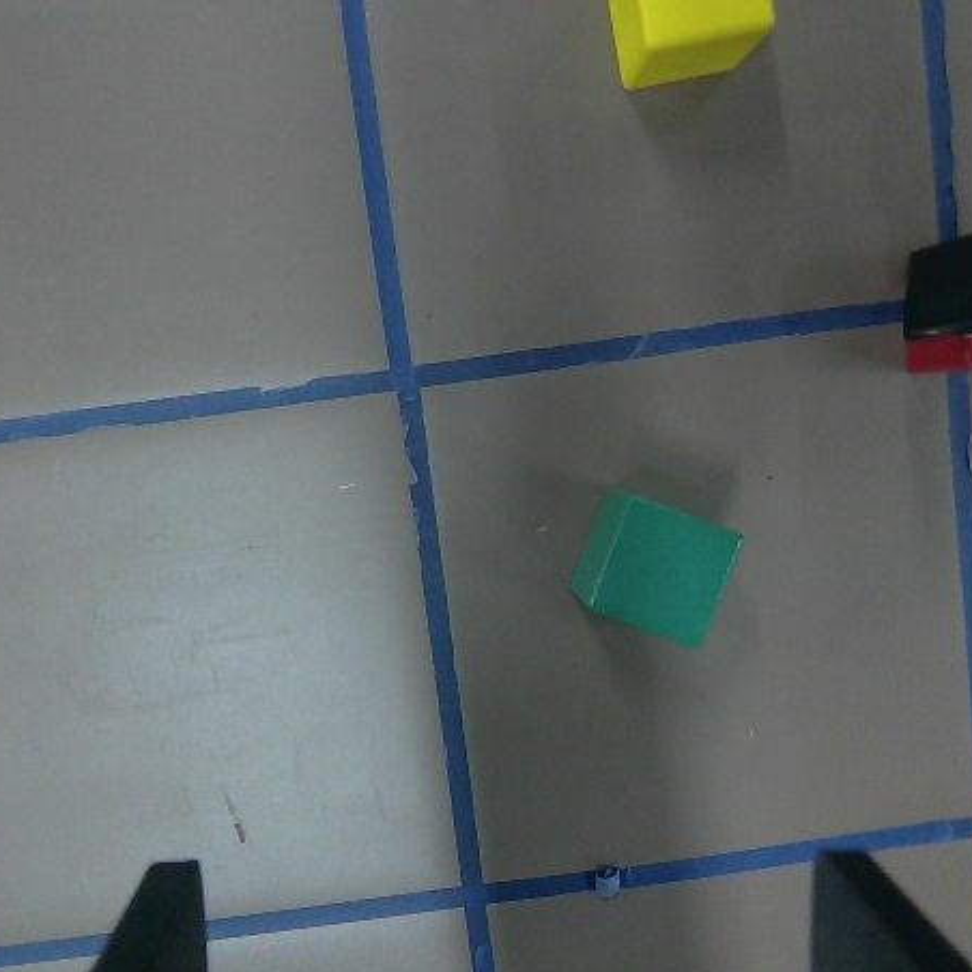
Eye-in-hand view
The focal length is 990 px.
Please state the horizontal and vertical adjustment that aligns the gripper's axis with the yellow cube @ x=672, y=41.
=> right 82 mm, up 214 mm
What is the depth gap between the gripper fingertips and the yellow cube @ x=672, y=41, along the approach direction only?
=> roughly 238 mm
